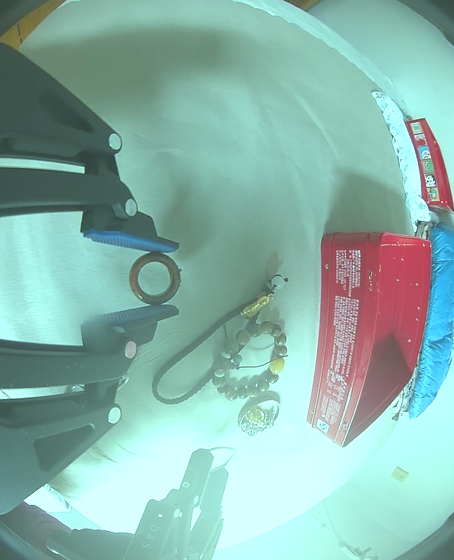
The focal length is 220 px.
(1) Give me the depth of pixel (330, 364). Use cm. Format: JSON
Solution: {"estimate_cm": 20.1}
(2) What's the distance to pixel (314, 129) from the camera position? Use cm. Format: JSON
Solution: {"estimate_cm": 19.1}
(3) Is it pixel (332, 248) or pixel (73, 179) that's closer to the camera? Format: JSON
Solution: {"estimate": "pixel (73, 179)"}
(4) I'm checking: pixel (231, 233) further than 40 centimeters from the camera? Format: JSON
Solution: {"estimate": false}
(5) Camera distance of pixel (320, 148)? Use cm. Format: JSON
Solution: {"estimate_cm": 19.6}
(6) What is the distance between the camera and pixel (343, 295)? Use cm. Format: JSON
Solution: {"estimate_cm": 18.4}
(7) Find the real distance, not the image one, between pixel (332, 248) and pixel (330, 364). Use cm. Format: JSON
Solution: {"estimate_cm": 12.0}
